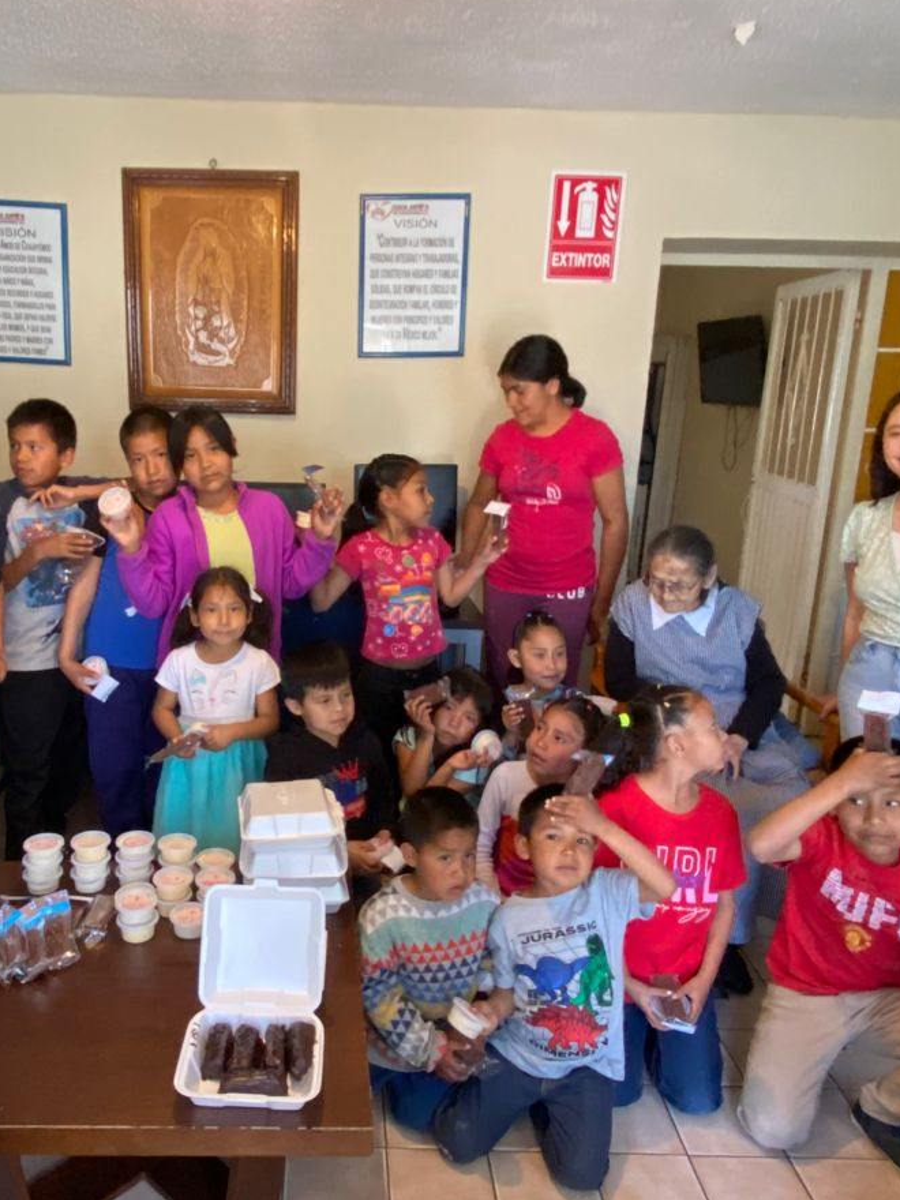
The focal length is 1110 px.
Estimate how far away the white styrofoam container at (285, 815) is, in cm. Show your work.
Endpoints: (239, 812), (342, 810)
Physical span ≈ 19.2 cm
Span in the image = √((342 − 239)² + (812 − 810)²) = 103 px
Depth = focal length × physical span / span in the image = 1110 × 19.2 / 103 = 206.9 cm
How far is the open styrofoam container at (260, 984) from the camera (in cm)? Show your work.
Endpoints: (258, 884), (247, 1108)
Physical span ≈ 36.9 cm
Span in the image = √((258 − 247)² + (1108 − 884)²) = 224 px
Depth = focal length × physical span / span in the image = 1110 × 36.9 / 224 = 182.9 cm
